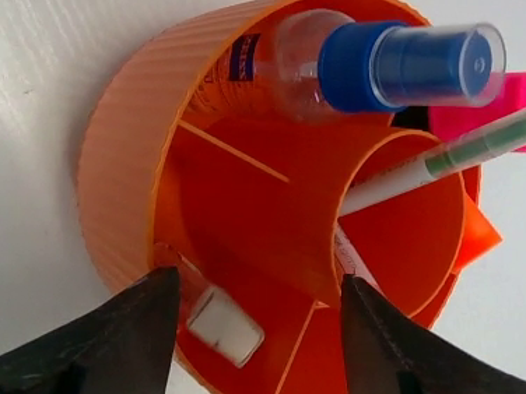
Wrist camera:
| the blue cap at [343, 63] offset from fingertips along pointing direction | 3.3 cm |
| lateral correction for the blue cap at [343, 63] | right 2.2 cm |
